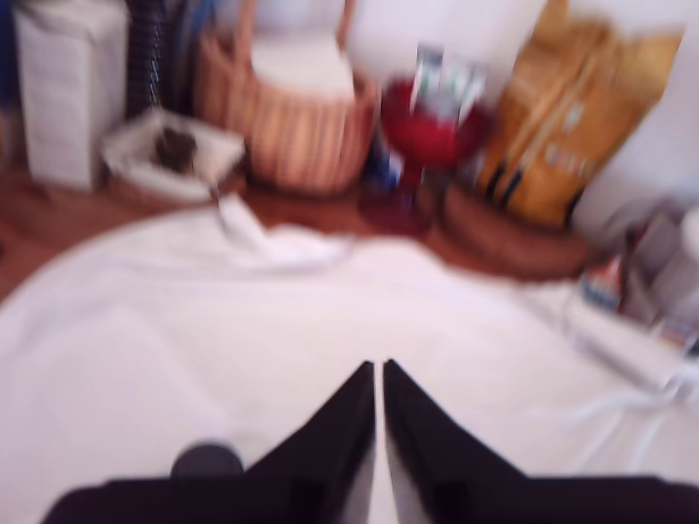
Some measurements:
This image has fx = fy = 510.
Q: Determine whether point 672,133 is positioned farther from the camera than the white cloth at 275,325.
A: Yes.
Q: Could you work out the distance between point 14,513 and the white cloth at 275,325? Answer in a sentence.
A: Taking depth into account, point 14,513 and the white cloth at 275,325 are 19.7 cm apart.
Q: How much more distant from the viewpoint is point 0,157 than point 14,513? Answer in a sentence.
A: Point 0,157 is more remote from the camera than point 14,513 by 19.4 cm.
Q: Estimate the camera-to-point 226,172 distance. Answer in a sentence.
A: Relative to the camera, point 226,172 sits at a depth of 49.7 cm.
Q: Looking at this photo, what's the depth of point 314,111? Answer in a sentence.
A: In this image, the depth of point 314,111 is roughly 49.0 cm.
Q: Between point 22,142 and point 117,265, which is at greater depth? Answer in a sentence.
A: Of point 22,142 and point 117,265, the more remote from the camera is point 22,142.
